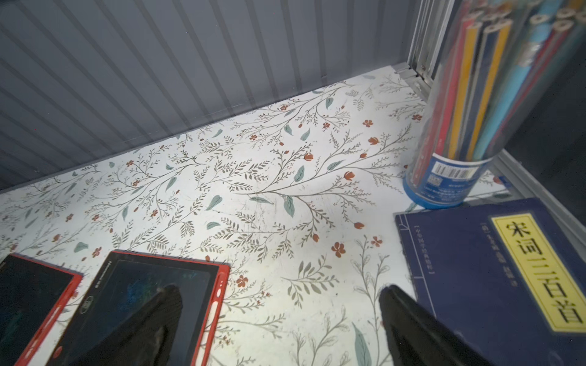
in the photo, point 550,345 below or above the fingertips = Below
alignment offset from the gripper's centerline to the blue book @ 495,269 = Right: 20 centimetres and down: 7 centimetres
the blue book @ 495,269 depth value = 19 centimetres
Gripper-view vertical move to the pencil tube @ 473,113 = Up
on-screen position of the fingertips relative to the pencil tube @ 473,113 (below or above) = Below
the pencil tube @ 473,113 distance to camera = 16 centimetres
